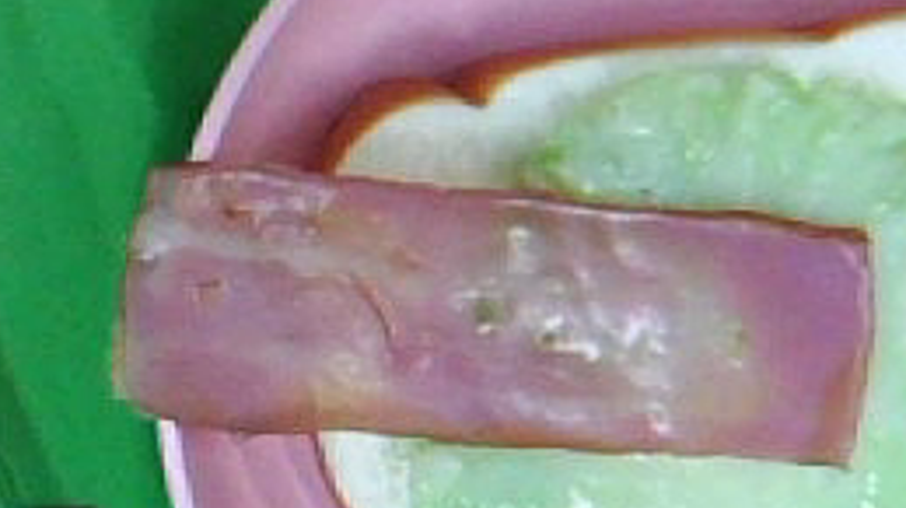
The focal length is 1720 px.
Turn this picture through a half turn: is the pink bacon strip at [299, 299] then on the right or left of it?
right
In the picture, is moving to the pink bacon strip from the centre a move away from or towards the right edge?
away from
